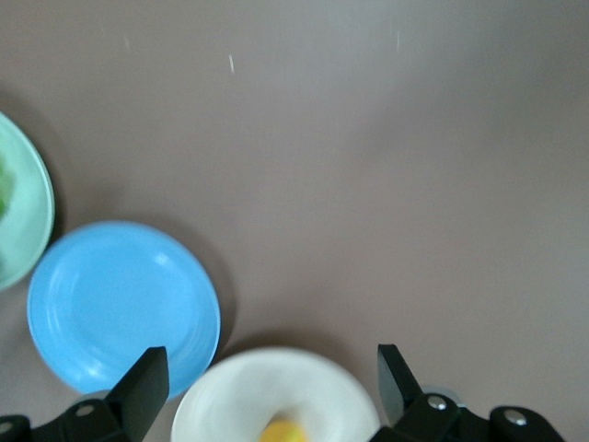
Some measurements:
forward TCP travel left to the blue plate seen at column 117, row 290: 20 centimetres.
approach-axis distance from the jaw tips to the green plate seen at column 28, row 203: 19 centimetres.
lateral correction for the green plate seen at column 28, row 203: Left.
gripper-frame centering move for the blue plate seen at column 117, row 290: Left 17 centimetres; down 3 centimetres.
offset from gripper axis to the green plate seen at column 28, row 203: Left 25 centimetres; up 6 centimetres.
